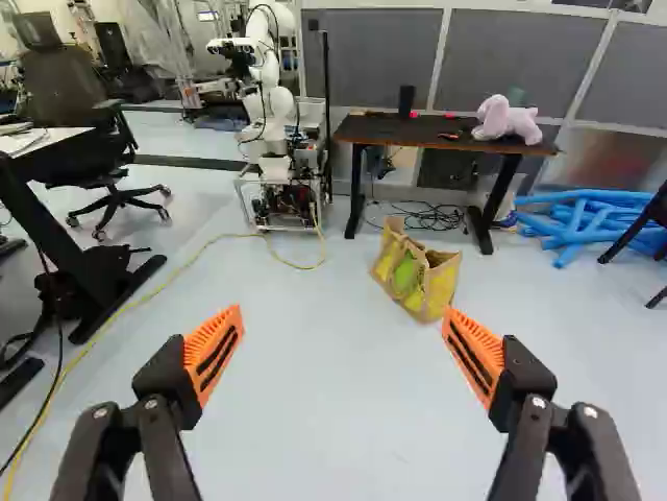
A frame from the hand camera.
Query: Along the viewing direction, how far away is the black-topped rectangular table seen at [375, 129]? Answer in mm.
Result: 1353 mm.
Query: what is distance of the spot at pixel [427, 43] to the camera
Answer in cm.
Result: 142.2 cm.
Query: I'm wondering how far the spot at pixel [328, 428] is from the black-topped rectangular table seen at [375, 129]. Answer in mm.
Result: 1400 mm.
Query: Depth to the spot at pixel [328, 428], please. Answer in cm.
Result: 86.8 cm.
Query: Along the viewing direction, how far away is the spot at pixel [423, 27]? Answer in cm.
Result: 138.4 cm.
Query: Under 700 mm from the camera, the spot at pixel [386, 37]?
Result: No.
